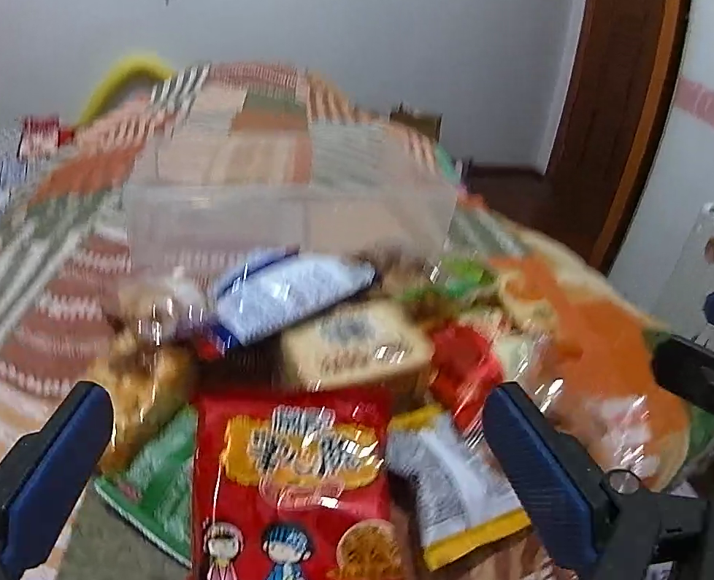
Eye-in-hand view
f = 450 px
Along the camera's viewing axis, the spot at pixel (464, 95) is 1.986 m out.
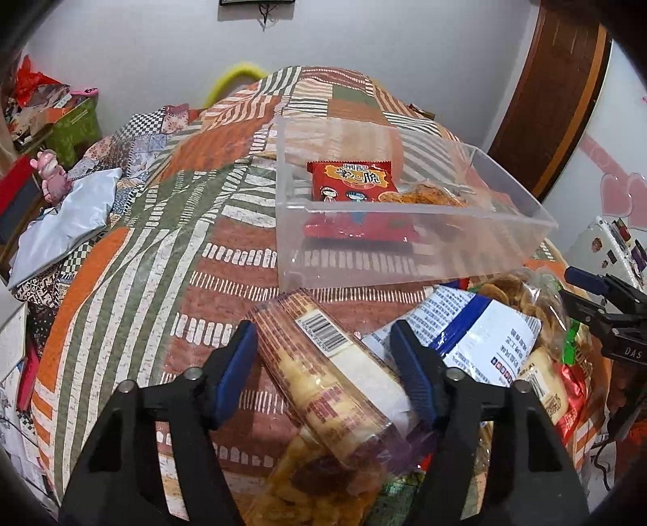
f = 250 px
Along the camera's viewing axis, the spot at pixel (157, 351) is 0.125 m out.
